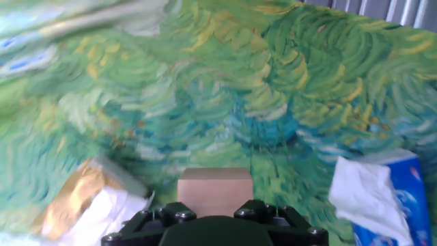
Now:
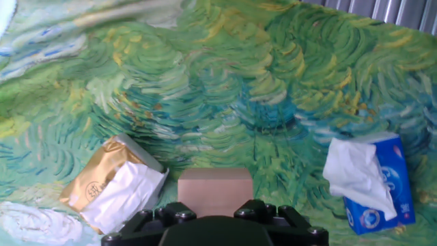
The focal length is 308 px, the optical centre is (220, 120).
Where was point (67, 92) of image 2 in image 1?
[37, 110]
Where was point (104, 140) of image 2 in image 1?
[81, 161]
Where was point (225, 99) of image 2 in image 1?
[217, 115]
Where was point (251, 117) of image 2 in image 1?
[247, 134]
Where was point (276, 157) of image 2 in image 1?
[275, 177]
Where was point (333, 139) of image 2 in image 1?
[340, 159]
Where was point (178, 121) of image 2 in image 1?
[164, 140]
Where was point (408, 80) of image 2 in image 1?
[428, 91]
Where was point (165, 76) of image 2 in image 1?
[148, 91]
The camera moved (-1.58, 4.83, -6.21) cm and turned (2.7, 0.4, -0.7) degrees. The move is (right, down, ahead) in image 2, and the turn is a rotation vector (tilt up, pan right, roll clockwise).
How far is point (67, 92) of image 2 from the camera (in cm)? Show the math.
In image 1: (37, 110)
Lens distortion: small
Without the rotation = (37, 110) rotated by (-2.7, -0.4, 0.7) degrees = (34, 122)
Shift in x = 34 - 67 = -33 px
Pixels from centre = 34 - 220 = -186 px
Depth = (focal length * move right - pixels from centre * move ahead) / shift = (308 * (-1.58) - (-186) * (-6.21)) / (-33) = (-486.64 - 1155.06) / (-33) = -1641.7 / (-33) = 49.7 cm
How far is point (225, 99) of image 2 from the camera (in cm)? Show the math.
In image 1: (217, 115)
Lens distortion: small
Without the rotation = (217, 115) rotated by (-2.7, -0.4, 0.7) degrees = (215, 129)
Shift in y = 129 - 99 = 30 px
Pixels from centre = 129 - 120 = 9 px
Depth = (focal length * move down - pixels from centre * move ahead) / shift = (308 * 4.83 - 9 * (-6.21)) / 30 = (1487.64 - (-55.89)) / 30 = 1543.53 / 30 = 51.5 cm
